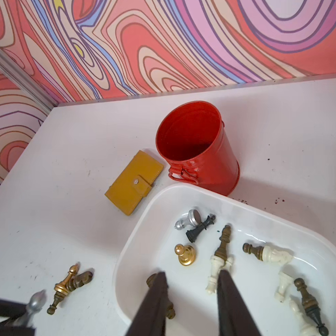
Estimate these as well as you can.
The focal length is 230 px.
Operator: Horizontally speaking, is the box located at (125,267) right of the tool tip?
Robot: no
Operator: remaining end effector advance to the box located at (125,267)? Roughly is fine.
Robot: 0.15 m
